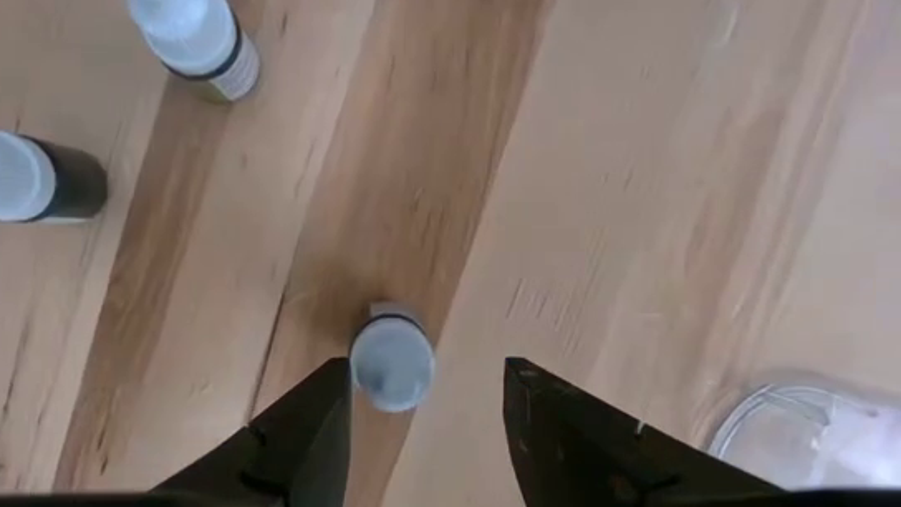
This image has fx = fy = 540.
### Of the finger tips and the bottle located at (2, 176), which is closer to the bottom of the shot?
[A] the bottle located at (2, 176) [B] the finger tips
[B] the finger tips

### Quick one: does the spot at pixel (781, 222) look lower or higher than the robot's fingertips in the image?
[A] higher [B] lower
[A] higher

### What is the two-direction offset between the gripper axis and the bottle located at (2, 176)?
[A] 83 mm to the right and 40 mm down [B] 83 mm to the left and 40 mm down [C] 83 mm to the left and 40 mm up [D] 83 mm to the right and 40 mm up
[C] 83 mm to the left and 40 mm up

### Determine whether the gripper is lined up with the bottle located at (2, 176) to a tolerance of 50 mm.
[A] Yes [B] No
[B] No

